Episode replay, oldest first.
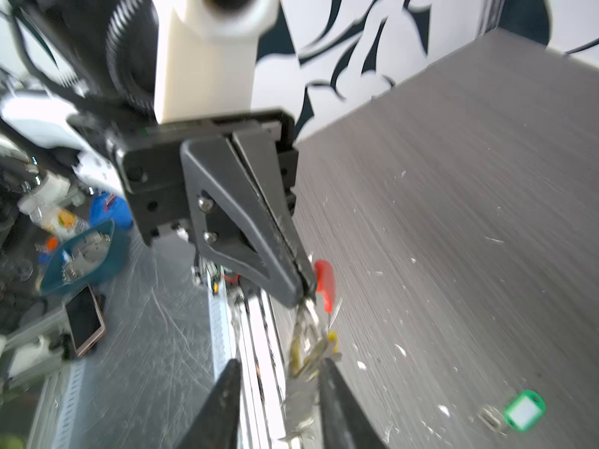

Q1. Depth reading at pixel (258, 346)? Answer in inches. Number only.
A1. 17.2

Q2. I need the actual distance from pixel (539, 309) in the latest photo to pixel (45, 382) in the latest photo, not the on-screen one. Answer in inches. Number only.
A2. 37.7

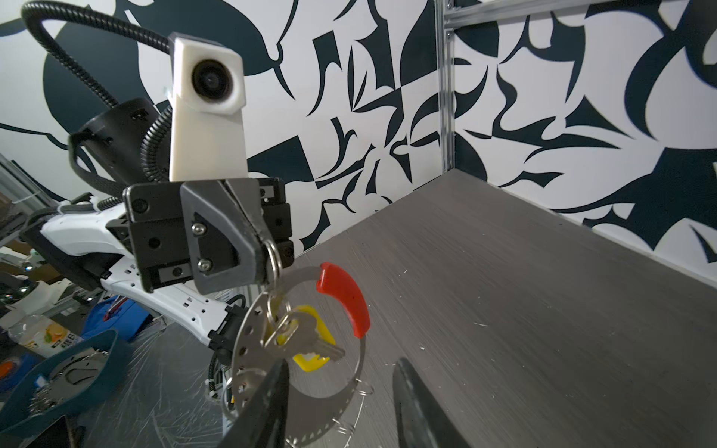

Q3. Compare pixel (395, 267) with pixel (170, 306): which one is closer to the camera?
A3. pixel (170, 306)

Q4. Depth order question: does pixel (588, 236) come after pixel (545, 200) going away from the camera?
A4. No

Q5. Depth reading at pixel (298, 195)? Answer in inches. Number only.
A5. 29.6

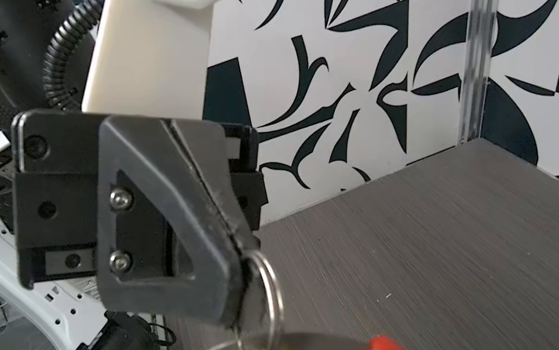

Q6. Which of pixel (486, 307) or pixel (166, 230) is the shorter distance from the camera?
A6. pixel (166, 230)

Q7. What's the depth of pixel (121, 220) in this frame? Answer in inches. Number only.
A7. 5.0

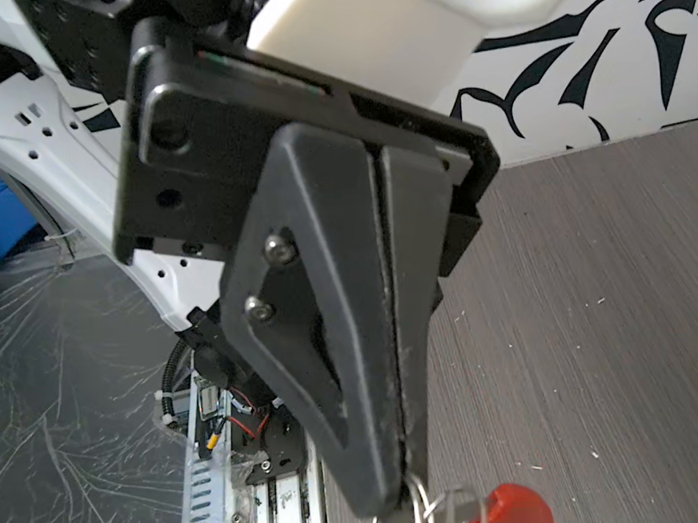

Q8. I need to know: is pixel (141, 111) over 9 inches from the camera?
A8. No

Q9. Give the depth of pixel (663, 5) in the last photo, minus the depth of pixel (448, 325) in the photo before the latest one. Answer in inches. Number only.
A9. 5.5

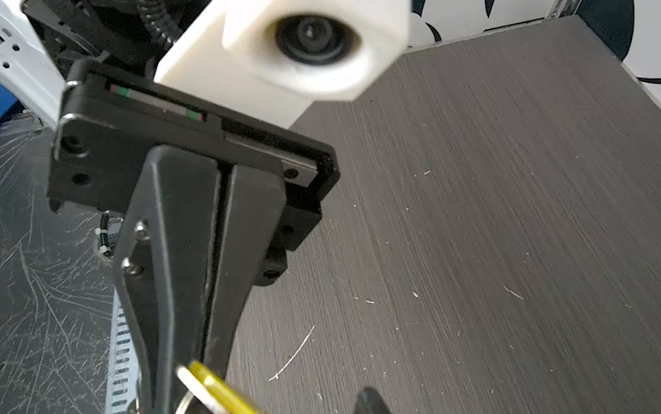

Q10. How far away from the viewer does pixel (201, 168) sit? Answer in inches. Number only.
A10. 4.6

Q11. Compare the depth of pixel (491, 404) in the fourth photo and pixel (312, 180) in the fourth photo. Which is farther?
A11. pixel (491, 404) in the fourth photo

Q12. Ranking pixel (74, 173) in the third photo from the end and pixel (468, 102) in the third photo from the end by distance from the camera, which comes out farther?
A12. pixel (468, 102) in the third photo from the end

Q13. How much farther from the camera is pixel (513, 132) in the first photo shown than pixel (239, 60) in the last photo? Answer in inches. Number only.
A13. 15.9

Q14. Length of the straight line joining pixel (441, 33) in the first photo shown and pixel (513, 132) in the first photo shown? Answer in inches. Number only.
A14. 13.9

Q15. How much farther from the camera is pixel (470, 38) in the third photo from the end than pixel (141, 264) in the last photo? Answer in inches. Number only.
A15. 27.2

